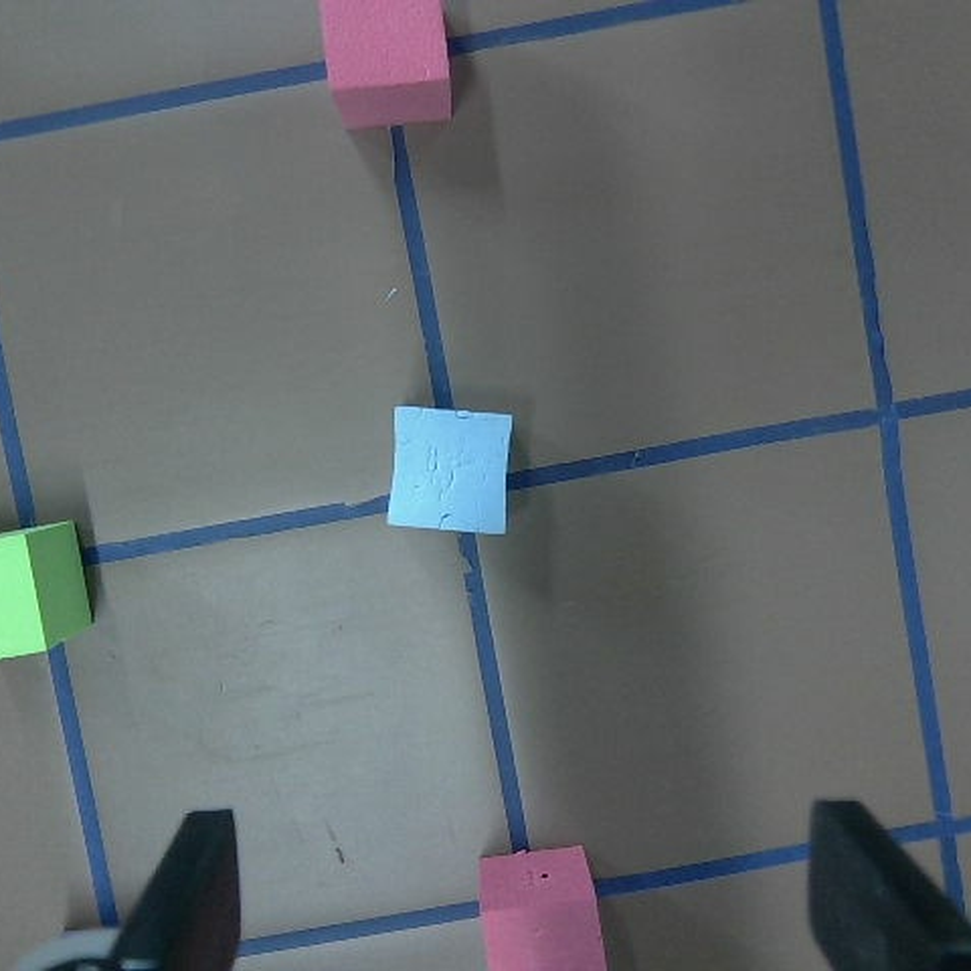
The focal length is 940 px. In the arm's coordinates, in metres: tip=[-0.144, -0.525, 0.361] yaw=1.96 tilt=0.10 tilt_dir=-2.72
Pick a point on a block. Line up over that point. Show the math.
Block: at (5, 595)
Where the gripper would land: (475, 582)
Error right in the image ≈ -0.237 m
Error up in the image ≈ 0.004 m
Image right, in the arm's axes = (cos(yaw), sin(yaw)) = (cos(1.96), sin(1.96)) = (-0.379, 0.925)
Image up, in the arm's axes = (-sin(yaw), cos(yaw)) = (-0.925, -0.379)
Move = error right × image right + error up × image up = -0.237 × (-0.379, 0.925) + 0.004 × (-0.925, -0.379) = (0.086, -0.221) m
New position = tip + move = (-0.144, -0.525) + (0.086, -0.221) = (-0.058, -0.746) m
Distance to move = √(0.086² + (-0.221)²) = 0.237 m
Lined up to begin with (within 0.02 m)? 0.237 ≥ 0.02, so no
